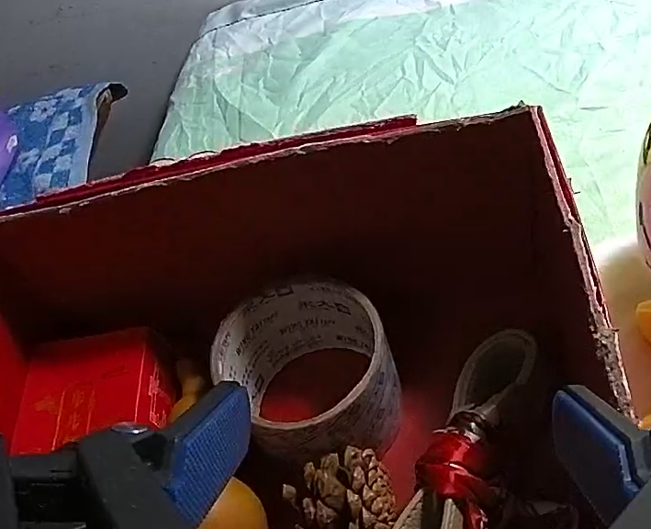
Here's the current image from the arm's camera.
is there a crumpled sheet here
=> yes
